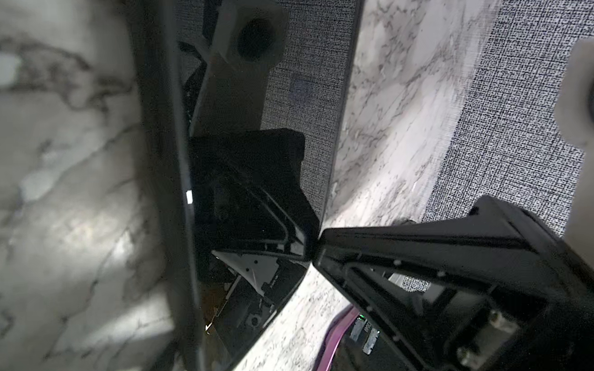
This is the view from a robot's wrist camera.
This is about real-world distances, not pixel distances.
Euclidean distance point (x=590, y=9) to point (x=91, y=345) = 0.713 meters.
point (x=91, y=345) distance to camera = 0.064 meters.
point (x=408, y=148) behind point (x=164, y=332) (depth) = 0.203 meters.
